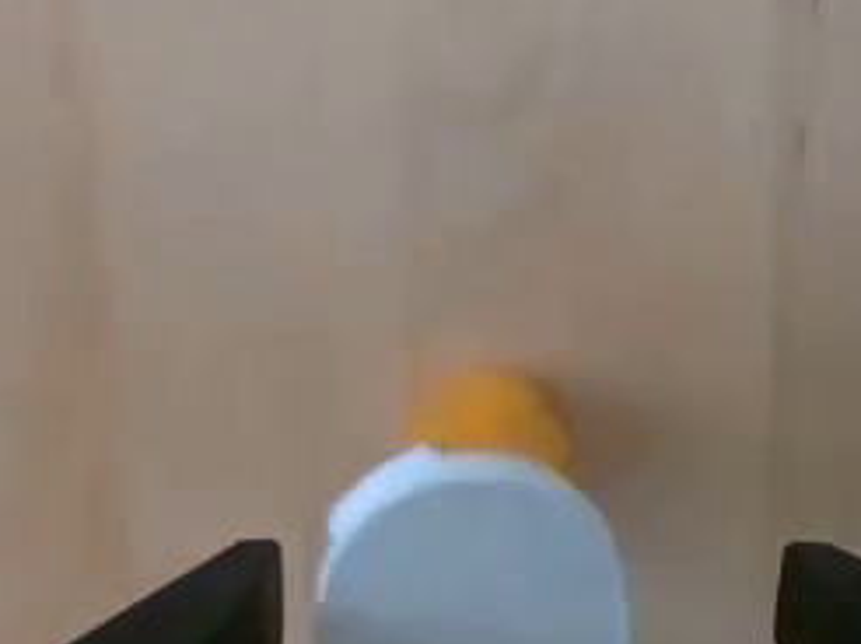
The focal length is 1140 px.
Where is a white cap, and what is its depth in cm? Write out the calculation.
Pixel: (477, 579)
Endpoints: (322, 602), (629, 621)
Size in the image = √((629 - 322)² + (621 - 602)²) = 308 px
Actual size ≈ 2.5 cm
Depth = focal length × actual size / size in the image = 1140 × 2.5 / 308 = 9.3 cm
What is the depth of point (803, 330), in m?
0.156
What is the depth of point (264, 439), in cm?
16.2
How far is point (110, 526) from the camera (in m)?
0.166
